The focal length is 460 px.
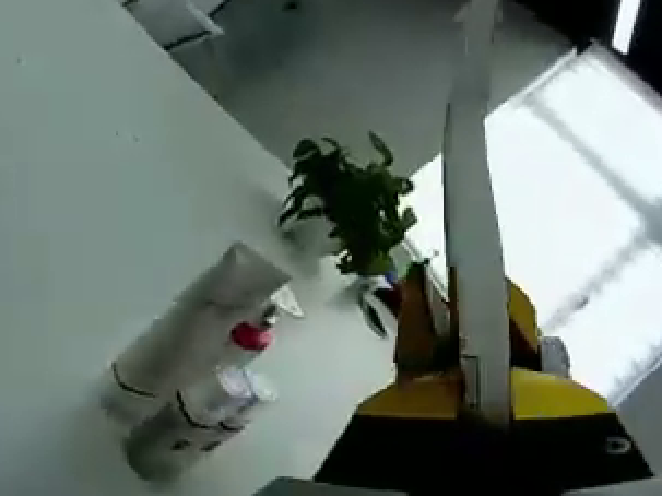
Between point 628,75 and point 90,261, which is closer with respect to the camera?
point 90,261

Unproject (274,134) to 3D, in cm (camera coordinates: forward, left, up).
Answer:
(307.0, 40.4, 74.3)

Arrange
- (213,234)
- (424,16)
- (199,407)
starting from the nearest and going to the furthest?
(199,407) < (213,234) < (424,16)

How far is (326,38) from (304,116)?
63.1 cm

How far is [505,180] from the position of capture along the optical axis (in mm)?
2535

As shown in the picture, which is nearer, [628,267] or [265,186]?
[265,186]

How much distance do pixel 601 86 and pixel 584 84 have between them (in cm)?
11.8

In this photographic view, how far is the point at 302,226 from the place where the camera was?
1160 mm

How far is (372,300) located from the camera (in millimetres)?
1539

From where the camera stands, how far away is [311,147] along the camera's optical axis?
1.162m

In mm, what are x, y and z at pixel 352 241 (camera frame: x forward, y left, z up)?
(1116, -53, 16)

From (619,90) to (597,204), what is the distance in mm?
801

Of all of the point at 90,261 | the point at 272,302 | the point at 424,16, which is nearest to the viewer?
the point at 272,302

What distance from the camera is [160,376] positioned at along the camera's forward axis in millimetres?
324

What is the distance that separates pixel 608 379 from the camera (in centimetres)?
212.8

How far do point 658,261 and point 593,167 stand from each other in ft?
2.281

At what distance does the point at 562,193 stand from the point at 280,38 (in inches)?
90.82

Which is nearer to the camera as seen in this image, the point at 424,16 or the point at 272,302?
the point at 272,302

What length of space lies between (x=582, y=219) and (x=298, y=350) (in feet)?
7.159

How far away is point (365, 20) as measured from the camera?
9.920 ft

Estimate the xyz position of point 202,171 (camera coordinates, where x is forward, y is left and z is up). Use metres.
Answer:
(0.905, 0.266, 0.140)

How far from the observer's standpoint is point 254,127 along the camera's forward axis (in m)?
3.139

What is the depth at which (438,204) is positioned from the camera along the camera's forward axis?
2.609 m
